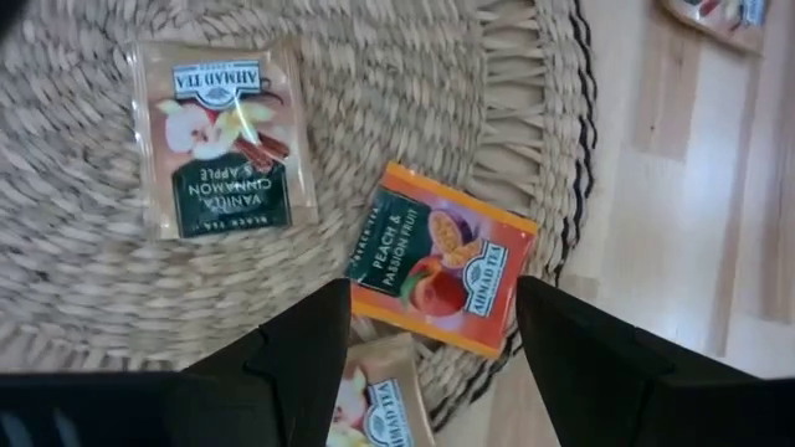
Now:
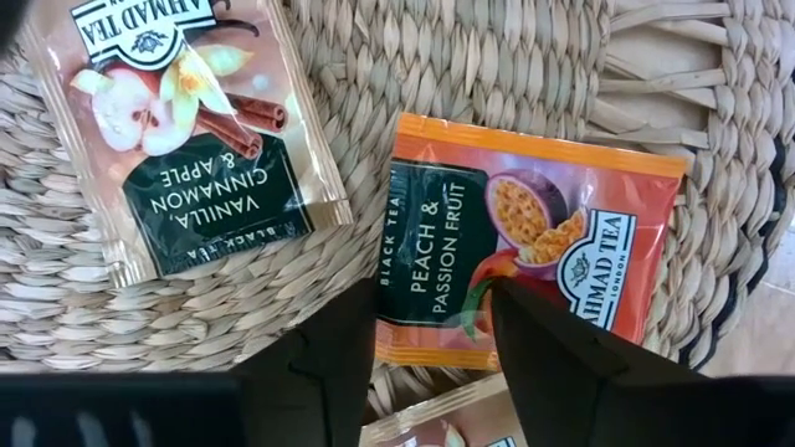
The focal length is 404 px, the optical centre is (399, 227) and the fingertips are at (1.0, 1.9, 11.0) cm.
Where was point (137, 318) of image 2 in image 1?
[153, 265]
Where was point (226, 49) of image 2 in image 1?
[262, 107]
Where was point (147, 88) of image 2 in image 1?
[207, 119]
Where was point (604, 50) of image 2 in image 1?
[477, 151]
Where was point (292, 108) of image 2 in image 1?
[294, 148]
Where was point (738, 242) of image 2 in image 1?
[542, 274]
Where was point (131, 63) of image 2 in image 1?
[202, 103]
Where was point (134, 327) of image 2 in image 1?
[149, 271]
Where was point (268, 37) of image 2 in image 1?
[288, 106]
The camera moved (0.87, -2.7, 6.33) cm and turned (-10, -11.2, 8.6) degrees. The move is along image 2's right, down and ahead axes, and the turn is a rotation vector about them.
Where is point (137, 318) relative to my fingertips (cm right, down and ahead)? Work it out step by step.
Same point in image 1: (153, 265)
Lens distortion: small
With the camera's turn undone = (153, 265) rotated by (10, 11.2, -8.6) degrees = (254, 221)
Shift in x = 254 - 137 = 117 px
Pixels from centre = 254 - 399 = -145 px
Depth = (focal length * move right - pixels from centre * move ahead) / shift = (404 * 0.87 - (-145) * 6.33) / 117 = (351.48 - (-917.85)) / 117 = 1269.33 / 117 = 10.8 cm
Right of the camera = (x - centre x) * depth / focal length = (137 - 399) * 10.8 / 404 = -7.0 cm
Down from the camera = (y - centre y) * depth / focal length = (318 - 227) * 10.8 / 404 = 2.4 cm
Offset = (right, down, depth) - fingertips = (-7.0, 2.4, 10.8) - (1.0, 1.9, 11.0) = (-8.0, 0.5, -0.2) cm
Is that point where the fingertips would close? no
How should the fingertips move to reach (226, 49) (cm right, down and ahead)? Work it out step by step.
Same point in image 1: (262, 107)
Lens distortion: small
With the camera's turn undone = (262, 107) rotated by (10, 11.2, -8.6) degrees = (318, 51)
Shift in x = 318 - 226 = 92 px
Pixels from centre = 318 - 399 = -81 px
Depth = (focal length * move right - pixels from centre * move ahead) / shift = (404 * 0.87 - (-81) * 6.33) / 92 = (351.48 - (-512.73)) / 92 = 864.21 / 92 = 9.4 cm
Right of the camera = (x - centre x) * depth / focal length = (226 - 399) * 9.4 / 404 = -4.0 cm
Down from the camera = (y - centre y) * depth / focal length = (49 - 227) * 9.4 / 404 = -4.1 cm
Offset = (right, down, depth) - fingertips = (-4.0, -4.1, 9.4) - (1.0, 1.9, 11.0) = (-5.0, -6.0, -1.6) cm
Is that point where the fingertips would close? no
